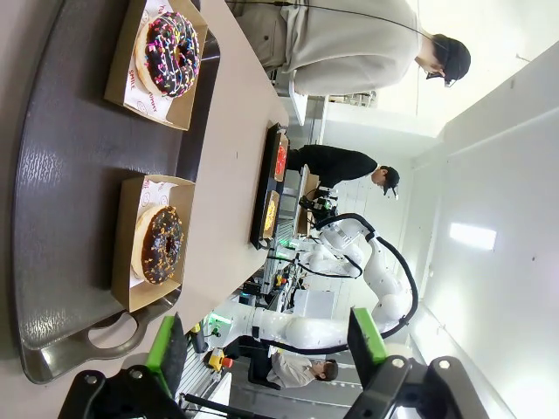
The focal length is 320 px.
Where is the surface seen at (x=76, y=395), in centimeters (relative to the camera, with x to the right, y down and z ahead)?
(-6.0, 5.5, 7.2)

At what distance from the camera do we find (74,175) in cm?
24.0

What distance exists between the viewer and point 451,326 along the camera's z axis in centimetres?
279.3

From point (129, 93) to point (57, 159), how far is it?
0.106 m

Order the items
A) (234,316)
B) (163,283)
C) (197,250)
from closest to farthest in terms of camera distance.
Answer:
(163,283), (197,250), (234,316)

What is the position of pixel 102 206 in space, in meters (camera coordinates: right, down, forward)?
(-0.172, -0.010, 0.286)

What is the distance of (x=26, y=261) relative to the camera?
0.195 m

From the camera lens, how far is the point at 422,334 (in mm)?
3342

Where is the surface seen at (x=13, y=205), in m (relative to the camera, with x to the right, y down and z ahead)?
(-0.190, -0.008, 0.176)

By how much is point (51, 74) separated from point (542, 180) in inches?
106.39

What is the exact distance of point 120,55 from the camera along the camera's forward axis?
0.239m

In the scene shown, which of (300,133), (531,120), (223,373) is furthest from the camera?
(300,133)

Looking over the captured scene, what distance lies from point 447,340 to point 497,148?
6.468 ft

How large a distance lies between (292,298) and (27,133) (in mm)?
3023

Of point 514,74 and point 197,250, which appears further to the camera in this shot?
point 514,74

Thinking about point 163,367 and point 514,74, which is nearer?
point 163,367

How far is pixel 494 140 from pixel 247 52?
2940 mm

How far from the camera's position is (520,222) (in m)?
2.015

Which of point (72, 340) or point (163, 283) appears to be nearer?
point (72, 340)

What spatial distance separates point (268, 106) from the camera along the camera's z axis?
903 mm

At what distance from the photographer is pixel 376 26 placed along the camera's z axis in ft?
2.844

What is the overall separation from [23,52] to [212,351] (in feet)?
3.962

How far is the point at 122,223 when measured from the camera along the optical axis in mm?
301
